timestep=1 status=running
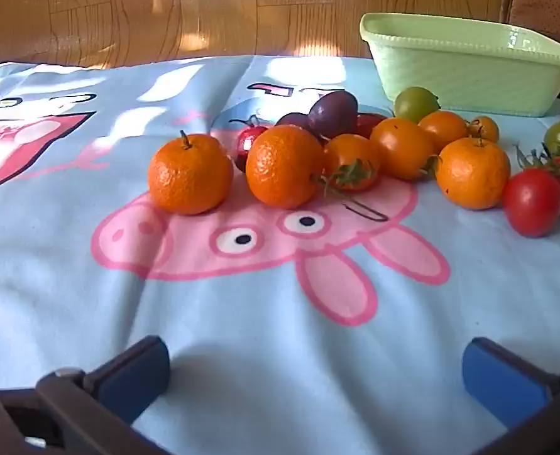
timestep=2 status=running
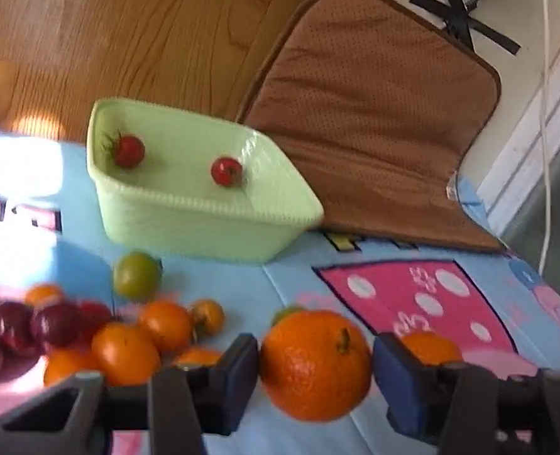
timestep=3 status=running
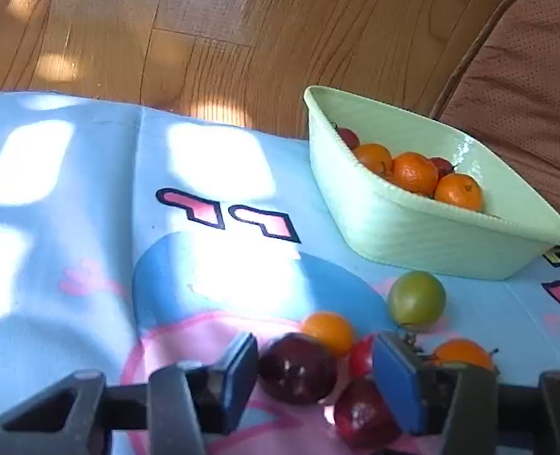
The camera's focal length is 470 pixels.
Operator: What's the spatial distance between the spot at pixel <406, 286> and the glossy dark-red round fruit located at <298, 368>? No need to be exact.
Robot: 8 centimetres
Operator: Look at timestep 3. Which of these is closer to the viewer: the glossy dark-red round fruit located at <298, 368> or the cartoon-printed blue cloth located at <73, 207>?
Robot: The glossy dark-red round fruit
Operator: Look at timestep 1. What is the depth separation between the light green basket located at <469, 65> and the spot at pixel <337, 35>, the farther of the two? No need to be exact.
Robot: 20 centimetres
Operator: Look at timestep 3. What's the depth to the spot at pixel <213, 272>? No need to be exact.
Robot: 21 centimetres
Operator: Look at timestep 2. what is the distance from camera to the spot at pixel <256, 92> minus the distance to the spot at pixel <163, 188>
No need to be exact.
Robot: 10 centimetres
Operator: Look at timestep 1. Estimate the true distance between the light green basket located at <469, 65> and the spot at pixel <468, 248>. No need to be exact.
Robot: 17 centimetres
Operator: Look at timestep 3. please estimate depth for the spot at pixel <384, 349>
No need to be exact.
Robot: 13 centimetres
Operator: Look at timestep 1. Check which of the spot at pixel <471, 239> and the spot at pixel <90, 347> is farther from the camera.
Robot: The spot at pixel <471, 239>
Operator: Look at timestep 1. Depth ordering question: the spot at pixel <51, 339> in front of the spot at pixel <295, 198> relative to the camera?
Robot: Yep
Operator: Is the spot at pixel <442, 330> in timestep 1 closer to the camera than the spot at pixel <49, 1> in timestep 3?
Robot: Yep
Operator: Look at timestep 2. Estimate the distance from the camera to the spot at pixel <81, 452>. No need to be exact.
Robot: 6 centimetres
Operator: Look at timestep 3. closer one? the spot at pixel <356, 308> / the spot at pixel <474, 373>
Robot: The spot at pixel <474, 373>
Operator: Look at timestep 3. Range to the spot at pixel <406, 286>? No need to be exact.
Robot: 22 centimetres
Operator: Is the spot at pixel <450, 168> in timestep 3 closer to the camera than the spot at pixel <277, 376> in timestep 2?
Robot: Nope
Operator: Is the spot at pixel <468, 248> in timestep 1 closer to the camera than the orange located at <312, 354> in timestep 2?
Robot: Nope
